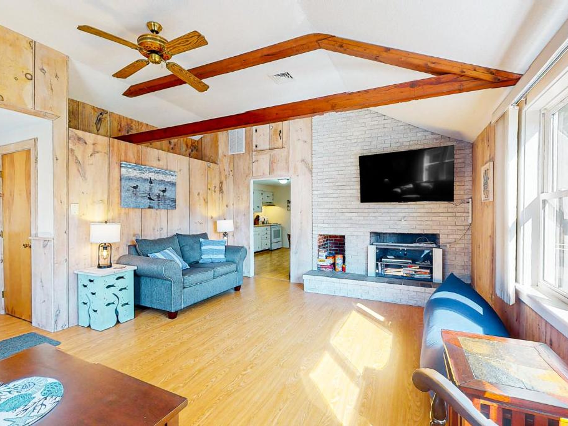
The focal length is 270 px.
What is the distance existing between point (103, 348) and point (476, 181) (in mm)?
4588

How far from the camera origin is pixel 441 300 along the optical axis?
2.39 meters

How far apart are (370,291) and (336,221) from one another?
4.21 ft

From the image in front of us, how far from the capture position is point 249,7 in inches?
88.5

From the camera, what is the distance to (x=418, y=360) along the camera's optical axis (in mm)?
2364

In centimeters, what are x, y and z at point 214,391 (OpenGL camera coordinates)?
(-50, -128, -197)

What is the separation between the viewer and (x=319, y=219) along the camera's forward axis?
490 centimetres

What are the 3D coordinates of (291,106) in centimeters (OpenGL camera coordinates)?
(9, 131, -340)

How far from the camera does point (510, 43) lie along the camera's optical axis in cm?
177

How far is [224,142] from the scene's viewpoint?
5.68m

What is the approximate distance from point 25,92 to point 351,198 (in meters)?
4.27

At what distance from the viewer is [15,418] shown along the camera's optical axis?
982 mm

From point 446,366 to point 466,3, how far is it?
1945mm

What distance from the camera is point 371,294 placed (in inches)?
161

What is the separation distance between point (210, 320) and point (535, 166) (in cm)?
339

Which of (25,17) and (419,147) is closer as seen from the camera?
(25,17)

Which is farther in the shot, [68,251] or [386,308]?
[386,308]

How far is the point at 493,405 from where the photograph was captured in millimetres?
930

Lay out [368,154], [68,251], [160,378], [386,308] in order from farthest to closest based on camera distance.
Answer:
[368,154] > [386,308] > [68,251] > [160,378]

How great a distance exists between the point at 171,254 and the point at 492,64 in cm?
406

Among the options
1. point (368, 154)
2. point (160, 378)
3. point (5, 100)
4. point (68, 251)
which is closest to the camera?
point (160, 378)

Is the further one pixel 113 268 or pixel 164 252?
pixel 164 252

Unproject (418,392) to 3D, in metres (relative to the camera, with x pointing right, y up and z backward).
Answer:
(0.96, -1.28, -1.96)
